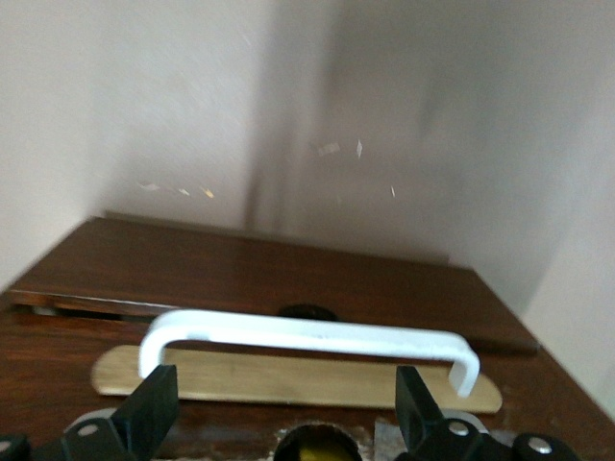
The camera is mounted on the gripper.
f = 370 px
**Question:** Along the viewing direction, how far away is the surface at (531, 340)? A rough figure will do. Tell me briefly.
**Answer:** I'd say 245 mm.

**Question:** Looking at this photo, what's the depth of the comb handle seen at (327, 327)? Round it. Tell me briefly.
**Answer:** I can't find the comb handle in this picture.

